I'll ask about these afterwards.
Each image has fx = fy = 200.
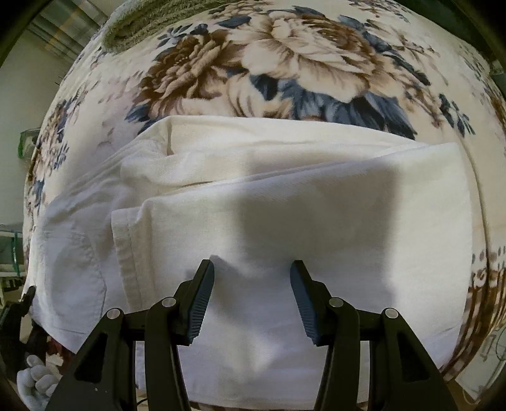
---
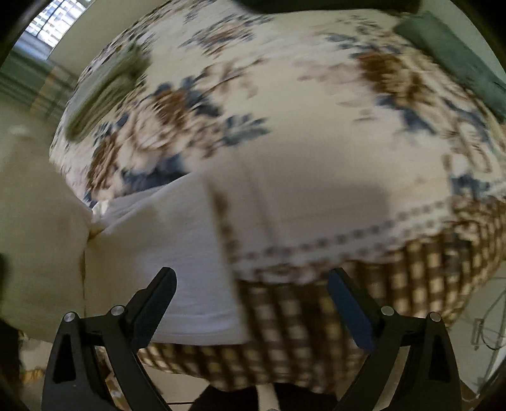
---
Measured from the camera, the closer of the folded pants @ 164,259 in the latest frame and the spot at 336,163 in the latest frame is the spot at 336,163 in the latest frame.
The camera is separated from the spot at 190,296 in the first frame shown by 74 mm.
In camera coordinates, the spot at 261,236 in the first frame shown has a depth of 111 mm.
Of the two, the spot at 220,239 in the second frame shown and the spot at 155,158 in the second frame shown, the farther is the spot at 155,158 in the second frame shown.
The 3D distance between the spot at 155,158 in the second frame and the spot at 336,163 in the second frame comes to 317 mm.
